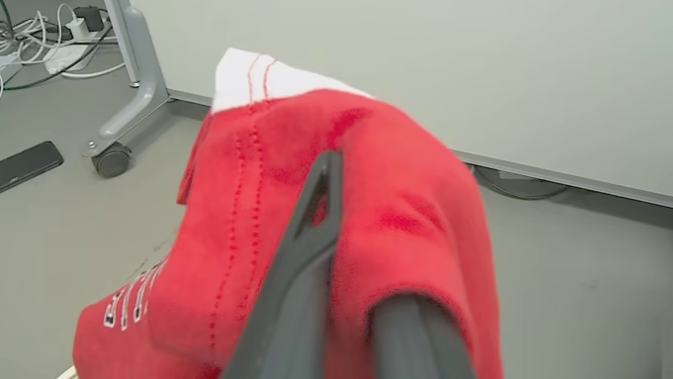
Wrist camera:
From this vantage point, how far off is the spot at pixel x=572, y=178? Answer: It's 71.6 cm away.
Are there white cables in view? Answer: Yes, there are white cables at the top left.
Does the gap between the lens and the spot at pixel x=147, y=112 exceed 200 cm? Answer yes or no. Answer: no
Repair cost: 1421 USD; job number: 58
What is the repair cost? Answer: The repair cost is 1421 USD.
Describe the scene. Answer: A dark gripper holds a bunched red fabric item with a white band above a grey floor. Behind it are a large pale panel and a grey metal leg on a caster. Tangled cables and a flat dark object lie on the floor at the left.
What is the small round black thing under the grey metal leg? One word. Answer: Wheel
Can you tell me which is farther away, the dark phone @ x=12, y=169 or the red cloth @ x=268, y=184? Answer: The dark phone is the more distant one.
